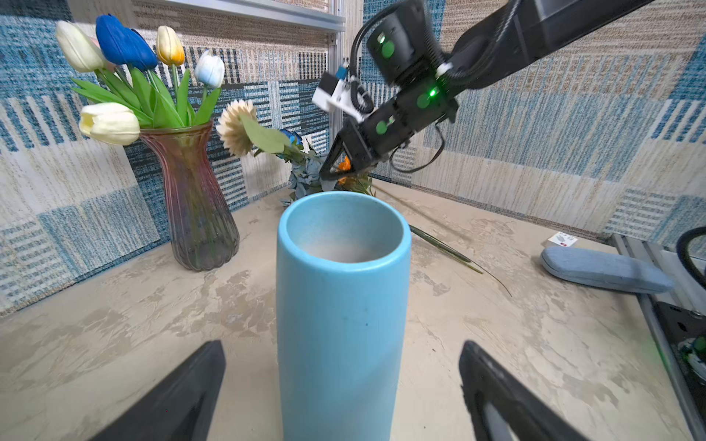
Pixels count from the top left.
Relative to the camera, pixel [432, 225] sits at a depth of 21 in.
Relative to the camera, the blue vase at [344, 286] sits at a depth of 4 in.
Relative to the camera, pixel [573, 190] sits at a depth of 21 in.
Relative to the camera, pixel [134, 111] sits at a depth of 12 in.
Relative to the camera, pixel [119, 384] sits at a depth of 11 in.
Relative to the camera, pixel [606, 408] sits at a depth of 10 in.
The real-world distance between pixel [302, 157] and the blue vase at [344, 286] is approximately 17 in.
